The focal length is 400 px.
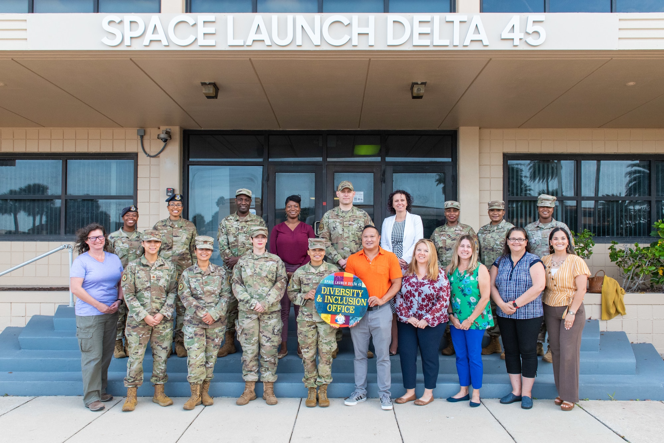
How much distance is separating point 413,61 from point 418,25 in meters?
0.36

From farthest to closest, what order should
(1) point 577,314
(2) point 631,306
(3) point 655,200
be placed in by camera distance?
(3) point 655,200, (2) point 631,306, (1) point 577,314

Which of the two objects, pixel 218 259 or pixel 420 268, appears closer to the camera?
pixel 420 268

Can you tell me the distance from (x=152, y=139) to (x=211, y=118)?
4.14 feet

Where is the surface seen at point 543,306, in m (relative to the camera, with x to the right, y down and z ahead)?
(2.05, 0.83, 3.87)

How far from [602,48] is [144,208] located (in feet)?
21.8

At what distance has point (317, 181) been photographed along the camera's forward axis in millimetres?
6867

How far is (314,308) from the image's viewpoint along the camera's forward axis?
3.80 meters

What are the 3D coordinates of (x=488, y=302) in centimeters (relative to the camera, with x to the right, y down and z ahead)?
(149, 77, 380)

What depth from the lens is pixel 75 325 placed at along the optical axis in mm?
5094

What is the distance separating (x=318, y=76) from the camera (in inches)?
180

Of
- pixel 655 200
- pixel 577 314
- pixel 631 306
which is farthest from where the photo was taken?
pixel 655 200

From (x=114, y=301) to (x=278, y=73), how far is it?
2.97 m

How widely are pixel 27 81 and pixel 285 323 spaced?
418 cm

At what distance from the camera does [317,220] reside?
684 centimetres

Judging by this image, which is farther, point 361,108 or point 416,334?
point 361,108

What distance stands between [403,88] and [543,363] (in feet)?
11.7

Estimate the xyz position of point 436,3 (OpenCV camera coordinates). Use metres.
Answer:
(1.43, -2.99, 5.48)

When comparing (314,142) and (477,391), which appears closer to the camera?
(477,391)

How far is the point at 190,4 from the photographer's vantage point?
552 cm

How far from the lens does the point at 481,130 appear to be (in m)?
6.76

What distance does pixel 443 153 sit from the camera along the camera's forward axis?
688cm

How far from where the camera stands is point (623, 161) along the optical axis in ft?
22.5
